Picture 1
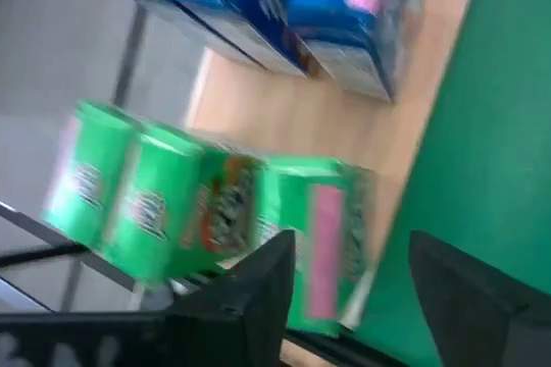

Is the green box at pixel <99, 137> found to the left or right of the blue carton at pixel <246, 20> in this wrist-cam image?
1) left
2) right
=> 1
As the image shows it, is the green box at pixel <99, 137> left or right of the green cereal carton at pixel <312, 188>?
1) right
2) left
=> 2
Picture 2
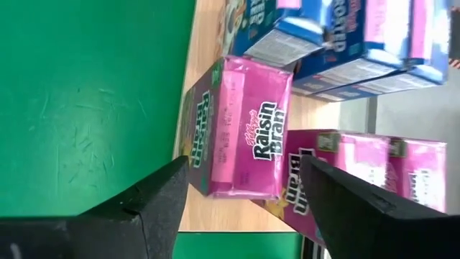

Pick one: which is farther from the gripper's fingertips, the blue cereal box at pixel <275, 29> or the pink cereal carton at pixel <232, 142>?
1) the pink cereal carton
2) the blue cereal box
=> 2
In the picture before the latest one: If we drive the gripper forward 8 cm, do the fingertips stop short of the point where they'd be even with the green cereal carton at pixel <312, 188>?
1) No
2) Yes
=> 1
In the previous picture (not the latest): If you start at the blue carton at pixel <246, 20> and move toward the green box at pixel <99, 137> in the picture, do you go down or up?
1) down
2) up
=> 1
